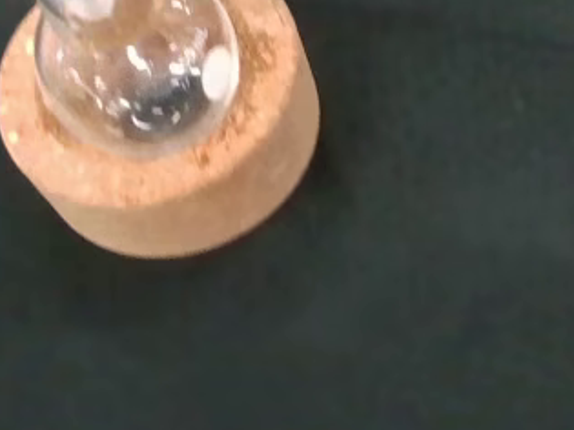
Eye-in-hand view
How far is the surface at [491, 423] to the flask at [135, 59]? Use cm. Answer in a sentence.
A straight line from the surface at [491, 423] to the flask at [135, 59] would be 11.8 centimeters long.

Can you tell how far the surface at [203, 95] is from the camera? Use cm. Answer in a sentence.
The surface at [203, 95] lies at roughly 27.1 centimeters from the camera.

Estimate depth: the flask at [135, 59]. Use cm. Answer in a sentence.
Measured from the camera, the flask at [135, 59] is 26.1 centimeters away.

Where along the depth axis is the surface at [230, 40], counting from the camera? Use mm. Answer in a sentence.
The distance between the lens and the surface at [230, 40] is 278 millimeters.

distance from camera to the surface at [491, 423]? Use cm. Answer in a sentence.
Looking through the camera, the surface at [491, 423] is about 25.6 centimeters away.

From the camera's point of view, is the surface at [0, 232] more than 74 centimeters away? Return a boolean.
False

